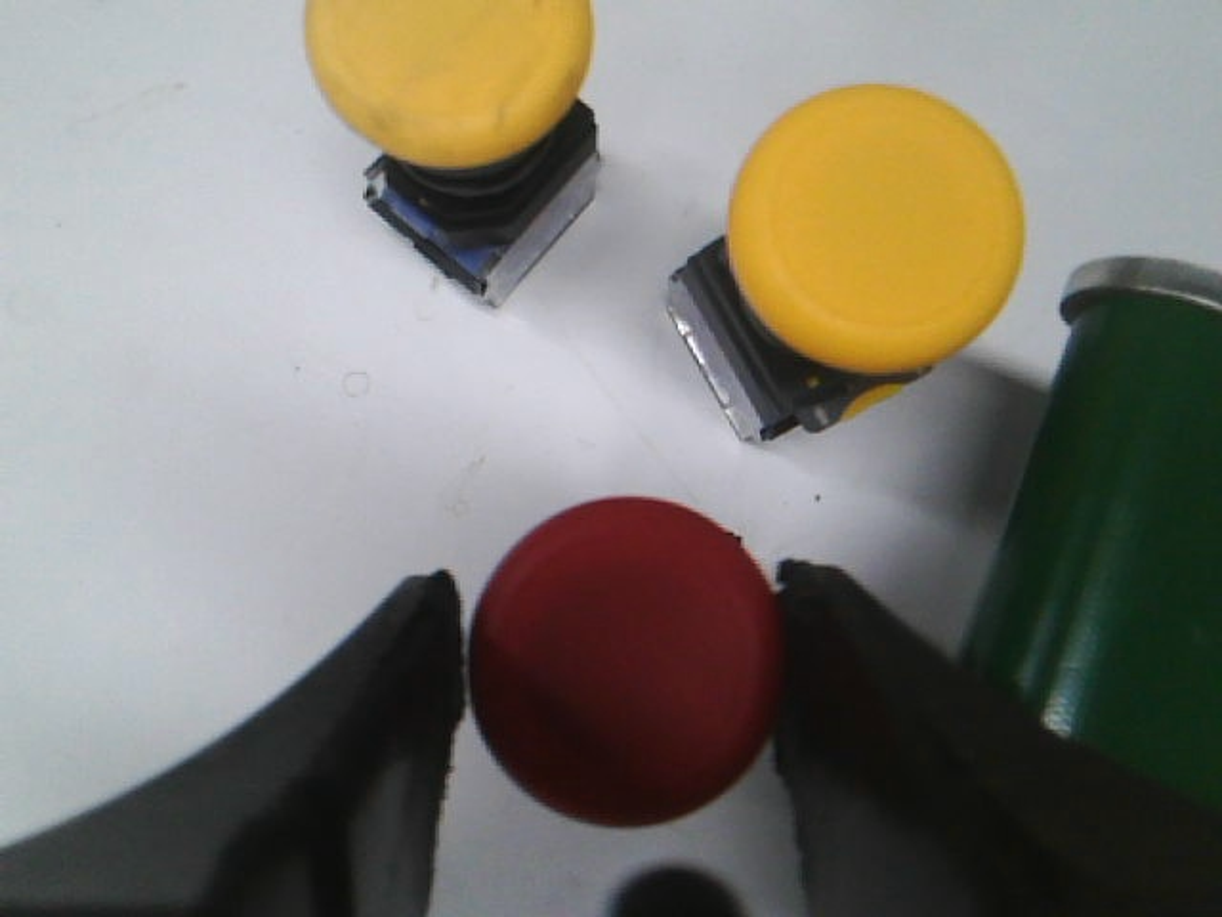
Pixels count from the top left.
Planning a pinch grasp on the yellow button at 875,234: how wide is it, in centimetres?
In reality, the yellow button at 875,234 is 3.8 cm wide.
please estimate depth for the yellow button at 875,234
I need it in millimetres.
From the viewpoint of this photo, the yellow button at 875,234 is 120 mm away.
